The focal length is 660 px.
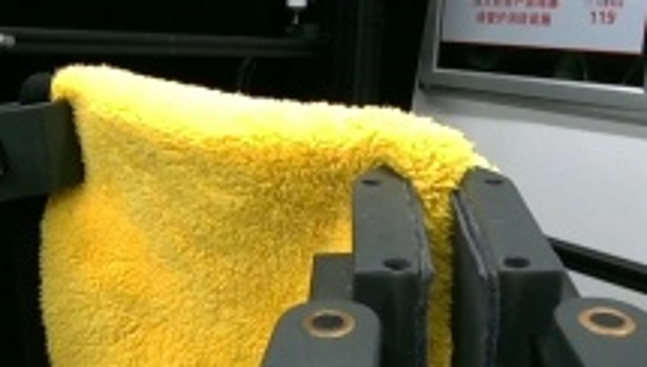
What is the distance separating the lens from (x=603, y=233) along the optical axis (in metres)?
1.314

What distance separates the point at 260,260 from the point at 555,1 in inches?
52.45

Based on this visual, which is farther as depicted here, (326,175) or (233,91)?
(233,91)

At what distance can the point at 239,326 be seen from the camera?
0.162m

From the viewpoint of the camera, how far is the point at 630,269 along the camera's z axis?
997mm

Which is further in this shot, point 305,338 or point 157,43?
point 157,43

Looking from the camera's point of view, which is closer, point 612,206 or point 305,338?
point 305,338

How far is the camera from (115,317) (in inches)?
7.17

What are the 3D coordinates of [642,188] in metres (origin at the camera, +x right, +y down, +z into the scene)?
(0.628, 0.009, 1.241)

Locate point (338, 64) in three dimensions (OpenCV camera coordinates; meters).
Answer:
(0.036, -0.260, 1.429)

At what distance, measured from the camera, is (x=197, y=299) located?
0.553ft

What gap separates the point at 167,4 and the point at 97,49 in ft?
0.615

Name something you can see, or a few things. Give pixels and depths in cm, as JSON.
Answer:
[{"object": "cloth", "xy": [218, 254], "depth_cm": 16.2}]

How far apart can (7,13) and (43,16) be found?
0.055 meters

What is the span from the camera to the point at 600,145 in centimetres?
129.7

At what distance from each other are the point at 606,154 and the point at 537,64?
24.4 cm

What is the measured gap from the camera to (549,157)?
4.544 feet

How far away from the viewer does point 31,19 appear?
1089 mm
